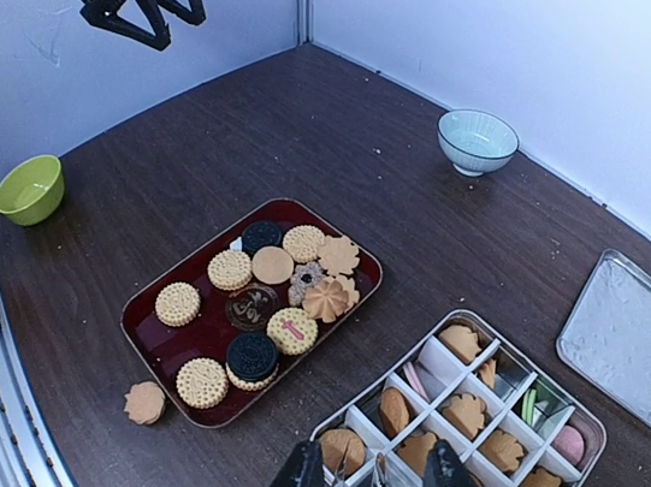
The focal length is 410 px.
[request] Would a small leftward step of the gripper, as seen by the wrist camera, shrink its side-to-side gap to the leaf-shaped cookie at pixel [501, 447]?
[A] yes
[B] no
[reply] [B]
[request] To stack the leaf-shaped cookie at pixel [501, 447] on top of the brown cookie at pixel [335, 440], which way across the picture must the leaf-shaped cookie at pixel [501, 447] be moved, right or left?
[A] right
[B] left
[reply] [B]
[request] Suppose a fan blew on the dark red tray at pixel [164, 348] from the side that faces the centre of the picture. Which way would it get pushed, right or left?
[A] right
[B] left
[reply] [B]
